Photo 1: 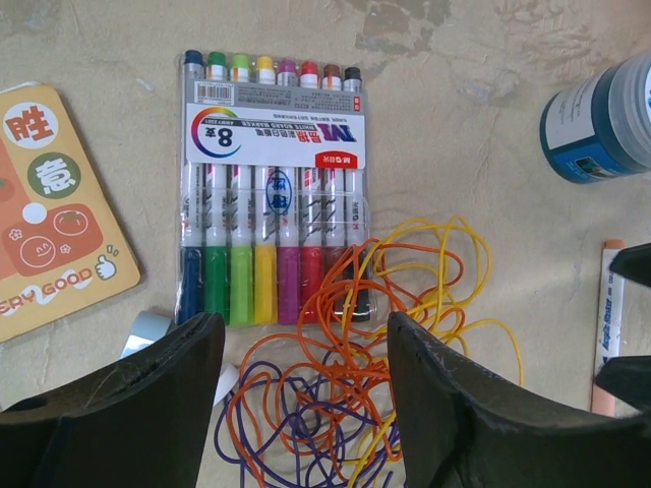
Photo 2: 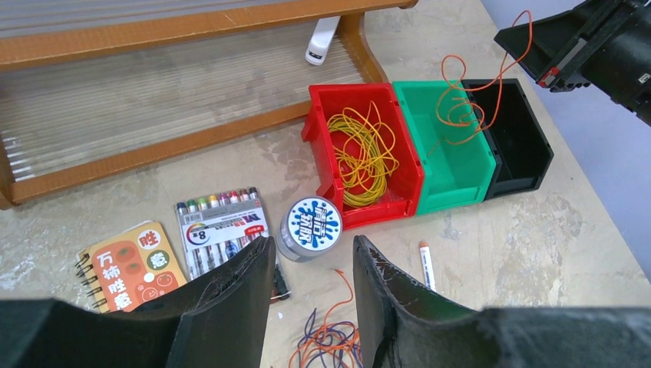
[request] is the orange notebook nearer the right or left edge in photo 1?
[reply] left
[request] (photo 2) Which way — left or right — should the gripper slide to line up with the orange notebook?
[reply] left
